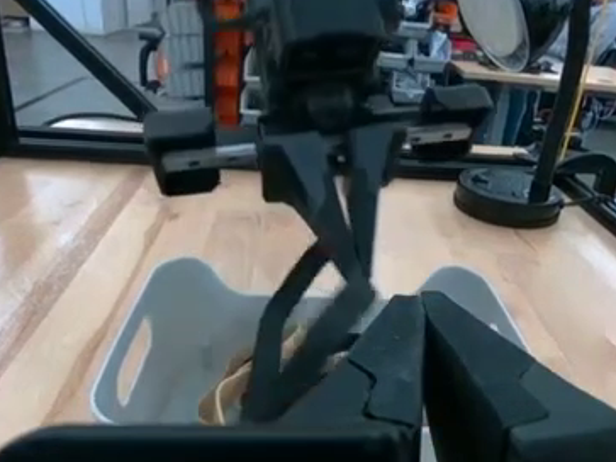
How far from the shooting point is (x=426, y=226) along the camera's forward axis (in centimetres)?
57.4

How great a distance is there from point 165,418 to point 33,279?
20.0 centimetres

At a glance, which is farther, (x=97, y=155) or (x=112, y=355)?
(x=97, y=155)

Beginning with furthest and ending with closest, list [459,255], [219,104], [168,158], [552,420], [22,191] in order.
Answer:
1. [219,104]
2. [22,191]
3. [459,255]
4. [168,158]
5. [552,420]

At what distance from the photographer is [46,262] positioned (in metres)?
0.47

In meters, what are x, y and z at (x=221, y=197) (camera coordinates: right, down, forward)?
(-0.093, -0.037, 0.613)

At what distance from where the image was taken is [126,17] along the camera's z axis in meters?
4.77

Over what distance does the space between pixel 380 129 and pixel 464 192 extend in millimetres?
355

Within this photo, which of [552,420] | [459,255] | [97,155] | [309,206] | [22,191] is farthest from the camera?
[97,155]

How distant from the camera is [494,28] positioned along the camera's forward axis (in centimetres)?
46.1

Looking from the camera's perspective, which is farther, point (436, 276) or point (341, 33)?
point (436, 276)

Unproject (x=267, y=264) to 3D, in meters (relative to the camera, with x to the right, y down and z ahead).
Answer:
(-0.034, 0.029, 0.486)

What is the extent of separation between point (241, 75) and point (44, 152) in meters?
1.79

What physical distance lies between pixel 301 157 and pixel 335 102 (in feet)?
0.12

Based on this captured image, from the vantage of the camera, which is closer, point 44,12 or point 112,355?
point 112,355

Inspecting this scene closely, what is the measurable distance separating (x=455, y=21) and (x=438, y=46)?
116 mm

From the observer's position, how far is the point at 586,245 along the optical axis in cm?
55.2

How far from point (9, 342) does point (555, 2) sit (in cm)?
48.1

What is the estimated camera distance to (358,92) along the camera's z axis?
0.29 metres

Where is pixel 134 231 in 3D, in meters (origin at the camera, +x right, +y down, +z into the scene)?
(-0.158, 0.000, 0.526)

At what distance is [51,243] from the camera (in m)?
0.50

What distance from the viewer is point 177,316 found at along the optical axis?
1.065ft

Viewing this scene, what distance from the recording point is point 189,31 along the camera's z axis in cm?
258.0
